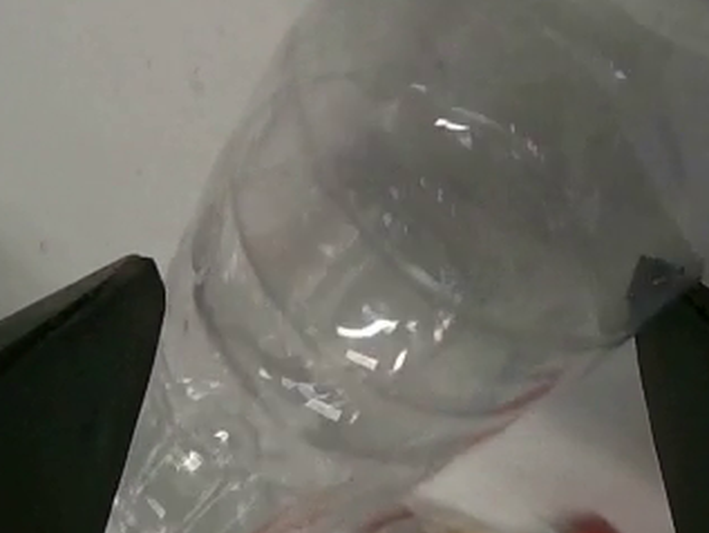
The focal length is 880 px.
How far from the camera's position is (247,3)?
0.589ft

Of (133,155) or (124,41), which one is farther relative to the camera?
(133,155)

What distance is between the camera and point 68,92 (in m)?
0.240

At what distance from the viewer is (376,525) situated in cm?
23.4

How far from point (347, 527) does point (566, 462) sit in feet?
0.212

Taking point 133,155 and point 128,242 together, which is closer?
point 133,155

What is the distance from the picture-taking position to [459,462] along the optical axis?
0.730ft

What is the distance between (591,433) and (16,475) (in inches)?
4.79

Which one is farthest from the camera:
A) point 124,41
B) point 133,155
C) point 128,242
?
point 128,242

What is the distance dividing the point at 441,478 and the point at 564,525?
35 mm

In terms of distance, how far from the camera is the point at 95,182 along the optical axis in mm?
257

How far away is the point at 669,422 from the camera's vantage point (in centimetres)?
13.0

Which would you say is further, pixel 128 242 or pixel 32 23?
pixel 128 242

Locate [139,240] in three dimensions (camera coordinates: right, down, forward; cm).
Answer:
(-6.1, -0.8, 25.9)

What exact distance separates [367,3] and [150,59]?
76mm

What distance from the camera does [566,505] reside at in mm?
206

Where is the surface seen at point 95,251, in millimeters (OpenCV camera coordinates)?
(-80, -5, 280)

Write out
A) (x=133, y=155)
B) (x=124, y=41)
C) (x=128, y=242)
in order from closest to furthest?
1. (x=124, y=41)
2. (x=133, y=155)
3. (x=128, y=242)

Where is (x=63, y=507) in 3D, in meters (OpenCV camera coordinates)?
(-0.037, 0.031, 0.119)

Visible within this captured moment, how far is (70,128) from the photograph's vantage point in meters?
0.249

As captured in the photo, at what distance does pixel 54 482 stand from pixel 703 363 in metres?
0.084

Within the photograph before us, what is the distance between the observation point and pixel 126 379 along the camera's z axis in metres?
0.140

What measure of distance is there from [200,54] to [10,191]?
0.125 metres
